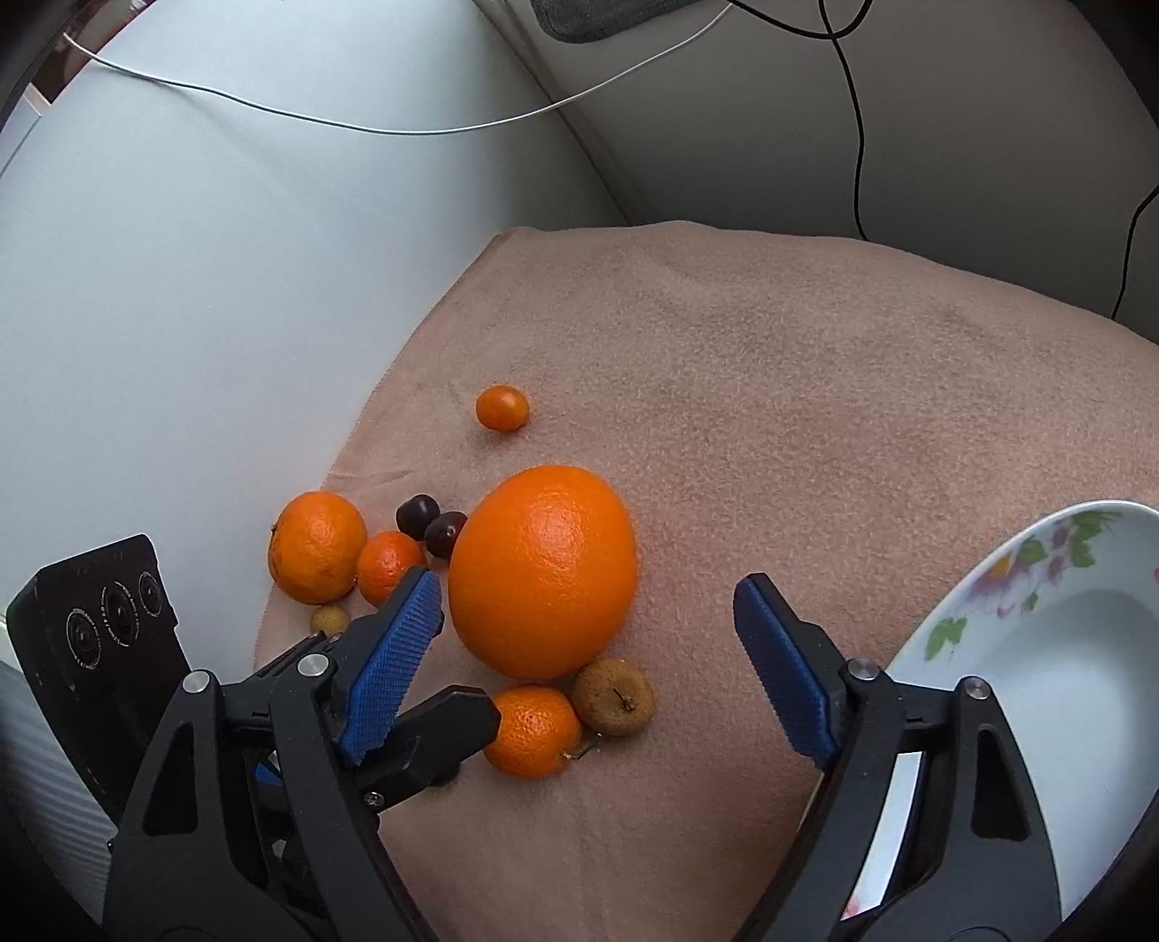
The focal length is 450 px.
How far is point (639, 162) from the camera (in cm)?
35.5
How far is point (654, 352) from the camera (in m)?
0.198
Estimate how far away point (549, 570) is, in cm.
12.0
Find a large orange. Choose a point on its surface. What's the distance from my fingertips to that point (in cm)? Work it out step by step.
Where the fingertips would meet: pixel (585, 581), depth ≈ 12.9 cm
Large orange: pixel (541, 583), depth ≈ 11.9 cm
Ahead = object depth - fingertip depth = 11.9 - 12.9 = -1.0 cm
Right of the fingertips ≈ -1.2 cm
Down from the fingertips ≈ -0.2 cm
Total distance = √(ahead² + right² + down²) = √((-1.0)² + (-1.2)² + (-0.2)²) = 1.6 cm
